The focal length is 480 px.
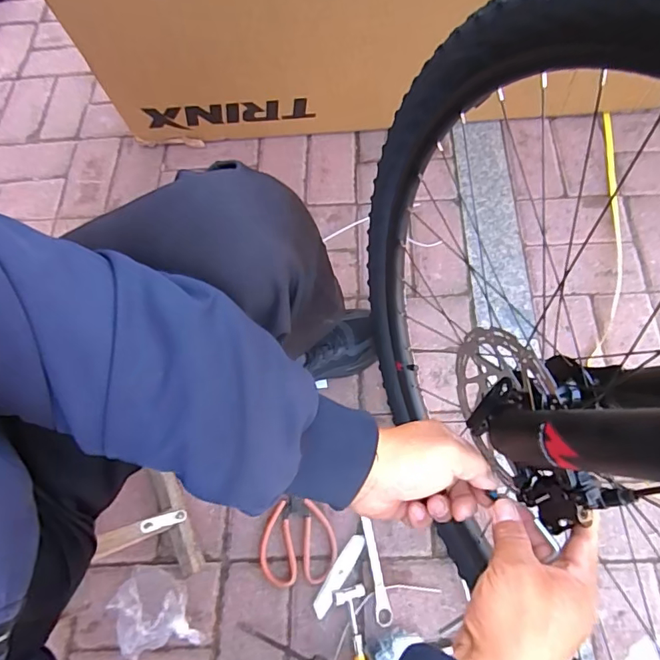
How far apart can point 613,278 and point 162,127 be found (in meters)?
0.885

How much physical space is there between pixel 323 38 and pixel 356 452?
2.252ft

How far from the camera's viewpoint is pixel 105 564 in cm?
75.9

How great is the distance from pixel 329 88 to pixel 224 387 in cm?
72.4

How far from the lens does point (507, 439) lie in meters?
0.377

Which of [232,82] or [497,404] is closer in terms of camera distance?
[497,404]

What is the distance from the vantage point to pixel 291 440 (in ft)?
1.067

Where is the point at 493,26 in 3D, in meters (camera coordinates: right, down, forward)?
(0.121, -0.226, 0.328)

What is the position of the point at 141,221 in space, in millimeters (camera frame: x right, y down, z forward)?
(-136, -81, 357)

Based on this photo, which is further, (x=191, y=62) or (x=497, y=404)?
(x=191, y=62)

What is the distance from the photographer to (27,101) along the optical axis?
43.13 inches

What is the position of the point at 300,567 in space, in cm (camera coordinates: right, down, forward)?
(-3.9, 33.6, 74.1)

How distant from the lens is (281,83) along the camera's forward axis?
0.839 m

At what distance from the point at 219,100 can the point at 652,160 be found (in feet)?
2.690

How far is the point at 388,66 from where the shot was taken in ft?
2.608

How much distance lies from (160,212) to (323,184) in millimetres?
633

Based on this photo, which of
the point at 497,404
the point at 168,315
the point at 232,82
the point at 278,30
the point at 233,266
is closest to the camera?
the point at 168,315

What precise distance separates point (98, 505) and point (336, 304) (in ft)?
0.986

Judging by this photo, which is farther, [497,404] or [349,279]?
[349,279]

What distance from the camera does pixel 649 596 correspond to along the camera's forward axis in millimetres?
644

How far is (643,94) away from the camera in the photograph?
0.839 m

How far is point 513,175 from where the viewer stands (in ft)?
2.878

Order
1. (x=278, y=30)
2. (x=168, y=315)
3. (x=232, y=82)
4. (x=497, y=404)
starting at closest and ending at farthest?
(x=168, y=315)
(x=497, y=404)
(x=278, y=30)
(x=232, y=82)
